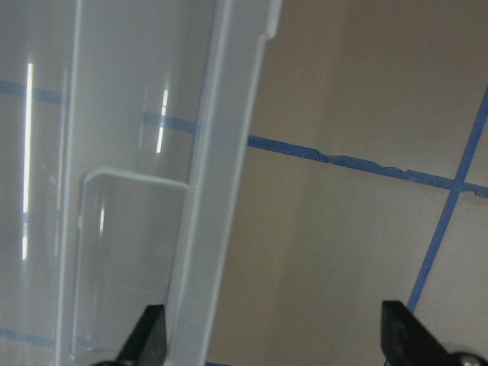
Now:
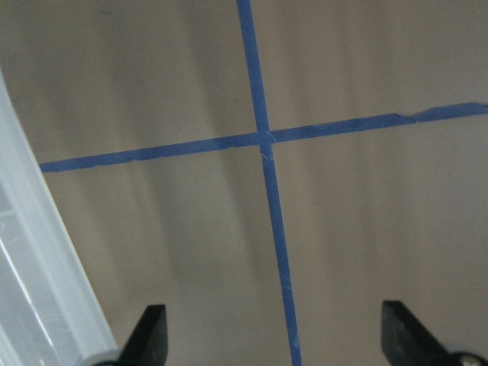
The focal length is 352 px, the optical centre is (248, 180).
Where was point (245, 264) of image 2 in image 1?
[145, 239]
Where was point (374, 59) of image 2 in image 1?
[315, 100]
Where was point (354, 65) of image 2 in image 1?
[299, 98]
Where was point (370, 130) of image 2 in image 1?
[293, 155]
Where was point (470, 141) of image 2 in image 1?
[362, 191]
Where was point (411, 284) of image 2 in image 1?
[282, 295]
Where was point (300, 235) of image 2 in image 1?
[204, 227]
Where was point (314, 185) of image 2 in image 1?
[232, 186]
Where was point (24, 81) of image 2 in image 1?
out of view
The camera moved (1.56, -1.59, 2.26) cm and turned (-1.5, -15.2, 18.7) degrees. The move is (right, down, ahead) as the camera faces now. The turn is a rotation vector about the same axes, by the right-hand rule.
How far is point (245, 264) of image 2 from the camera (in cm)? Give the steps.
Same point in image 1: (145, 239)
Lens distortion: small
Corrected for the turn = (145, 239) rotated by (1.5, 15.2, -18.7) degrees = (262, 242)
Parallax in y = 242 - 264 = -22 px
Pixels from centre = 242 - 180 = 62 px
Depth = (focal length * move down - pixels from centre * move ahead) / parallax = (352 * (-1.59) - 62 * 2.26) / (-22) = (-559.68 - 140.12) / (-22) = -699.8 / (-22) = 31.8 cm
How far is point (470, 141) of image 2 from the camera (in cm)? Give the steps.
Same point in image 1: (362, 191)
Lens distortion: small
Corrected for the turn = (362, 191) rotated by (1.5, 15.2, -18.7) degrees = (472, 124)
Parallax in y = 124 - 141 = -17 px
Pixels from centre = 124 - 180 = -56 px
Depth = (focal length * move down - pixels from centre * move ahead) / parallax = (352 * (-1.59) - (-56) * 2.26) / (-17) = (-559.68 - (-126.56)) / (-17) = -433.12 / (-17) = 25.5 cm
